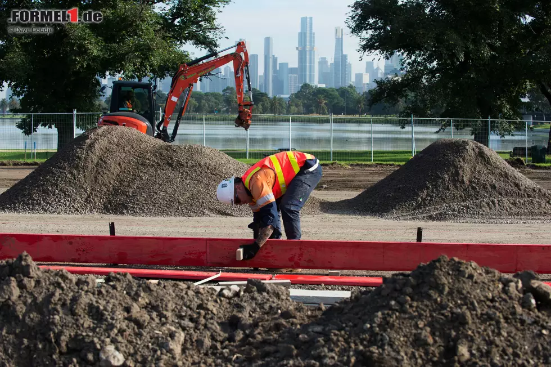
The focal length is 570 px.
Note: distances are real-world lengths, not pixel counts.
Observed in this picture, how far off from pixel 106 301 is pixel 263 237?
2.18 m

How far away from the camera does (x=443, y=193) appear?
36.7 feet

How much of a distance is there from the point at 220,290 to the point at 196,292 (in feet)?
0.79

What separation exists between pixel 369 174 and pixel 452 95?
9353mm

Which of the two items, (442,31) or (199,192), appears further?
(442,31)

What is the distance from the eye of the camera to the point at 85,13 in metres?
22.7

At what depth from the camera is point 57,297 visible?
4.11 meters

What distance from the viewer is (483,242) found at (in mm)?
8688

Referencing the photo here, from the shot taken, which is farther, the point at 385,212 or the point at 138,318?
the point at 385,212

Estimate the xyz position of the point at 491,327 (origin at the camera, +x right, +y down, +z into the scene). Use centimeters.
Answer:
(137, 91, 366)

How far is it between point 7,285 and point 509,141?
32035 mm

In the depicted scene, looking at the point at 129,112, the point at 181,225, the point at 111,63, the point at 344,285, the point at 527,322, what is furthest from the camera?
the point at 111,63

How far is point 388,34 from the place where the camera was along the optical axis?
86.4ft

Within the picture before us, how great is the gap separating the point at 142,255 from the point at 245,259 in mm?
1232

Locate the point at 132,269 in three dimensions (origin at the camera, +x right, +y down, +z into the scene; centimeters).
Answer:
(-154, 93, 620)

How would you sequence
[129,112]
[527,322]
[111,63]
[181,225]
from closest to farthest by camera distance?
[527,322], [181,225], [129,112], [111,63]

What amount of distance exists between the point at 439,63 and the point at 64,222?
2018cm

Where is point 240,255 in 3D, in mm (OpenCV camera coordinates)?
(-372, 765, 6086)

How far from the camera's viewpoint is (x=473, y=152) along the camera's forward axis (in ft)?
37.9

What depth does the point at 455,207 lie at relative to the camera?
10.9 meters

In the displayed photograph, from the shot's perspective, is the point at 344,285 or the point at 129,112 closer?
the point at 344,285

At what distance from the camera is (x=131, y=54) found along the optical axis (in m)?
22.6

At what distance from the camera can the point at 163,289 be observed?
14.6ft
